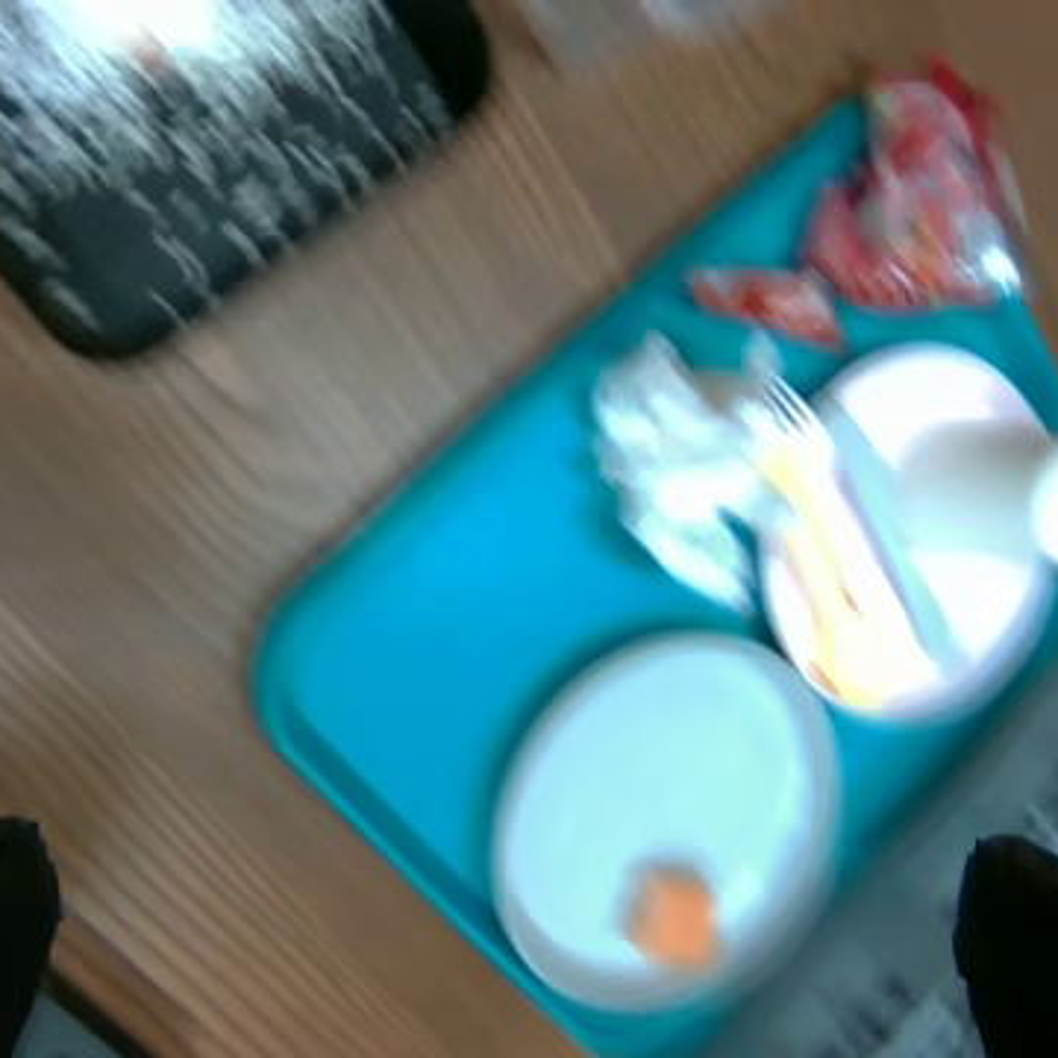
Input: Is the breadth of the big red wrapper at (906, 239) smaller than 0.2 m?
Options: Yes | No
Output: Yes
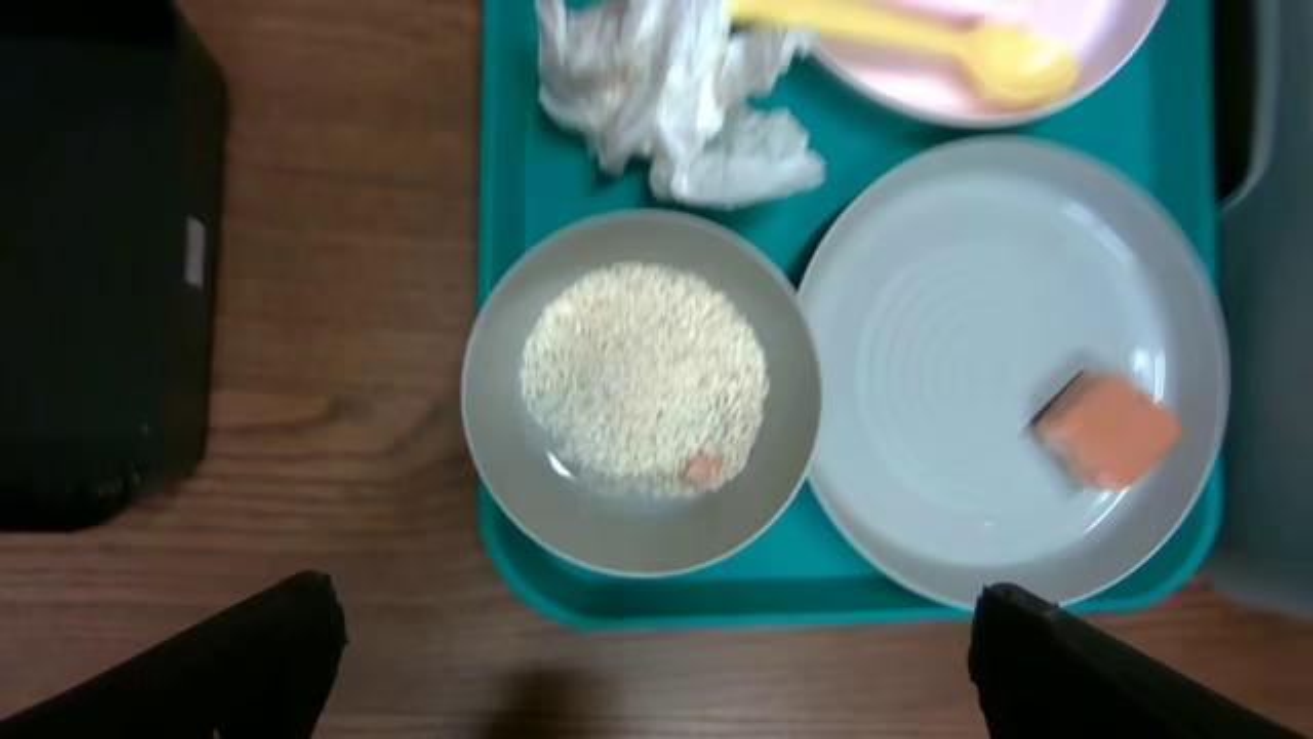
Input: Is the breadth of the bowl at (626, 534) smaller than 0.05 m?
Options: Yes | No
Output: No
